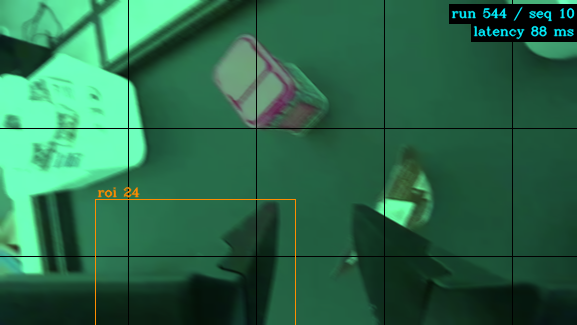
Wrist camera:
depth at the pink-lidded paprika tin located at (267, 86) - 0.214 metres
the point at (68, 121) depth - 0.318 metres
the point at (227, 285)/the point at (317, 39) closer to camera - The point at (227, 285)
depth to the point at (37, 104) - 0.318 metres
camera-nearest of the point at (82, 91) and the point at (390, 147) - The point at (390, 147)
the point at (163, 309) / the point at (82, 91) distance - 0.386 metres
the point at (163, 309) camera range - 0.035 metres
